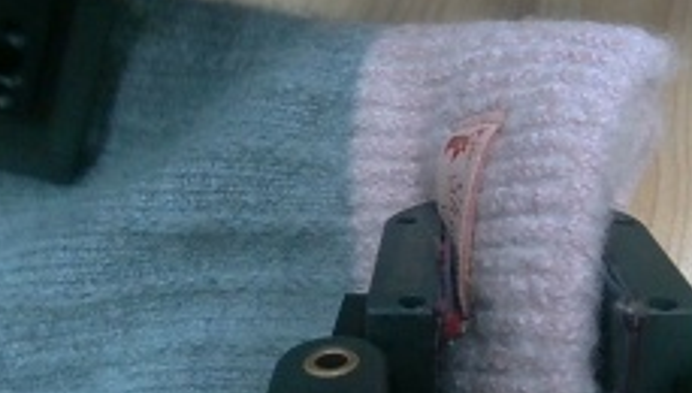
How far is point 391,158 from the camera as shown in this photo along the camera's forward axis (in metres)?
0.119

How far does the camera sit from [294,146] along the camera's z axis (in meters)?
0.128

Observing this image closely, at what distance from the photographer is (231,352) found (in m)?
0.108

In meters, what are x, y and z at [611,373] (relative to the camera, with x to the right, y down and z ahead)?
(0.033, 0.022, 0.076)

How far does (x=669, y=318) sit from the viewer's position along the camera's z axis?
0.223 ft

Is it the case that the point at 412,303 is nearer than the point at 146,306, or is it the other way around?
the point at 412,303

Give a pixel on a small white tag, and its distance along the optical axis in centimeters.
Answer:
[466, 185], 9.8 centimeters

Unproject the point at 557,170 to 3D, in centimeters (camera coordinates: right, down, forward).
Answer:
(3.1, -0.4, 9.2)

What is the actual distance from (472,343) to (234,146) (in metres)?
0.066

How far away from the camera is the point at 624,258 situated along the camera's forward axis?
3.21 inches

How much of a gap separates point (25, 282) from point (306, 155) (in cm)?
5.6

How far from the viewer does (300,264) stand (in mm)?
114

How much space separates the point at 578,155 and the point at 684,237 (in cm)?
5.0

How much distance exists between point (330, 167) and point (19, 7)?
5.2 cm

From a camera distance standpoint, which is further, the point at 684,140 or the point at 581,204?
the point at 684,140

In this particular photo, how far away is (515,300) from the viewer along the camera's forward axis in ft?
0.279

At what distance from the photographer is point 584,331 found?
0.262 feet
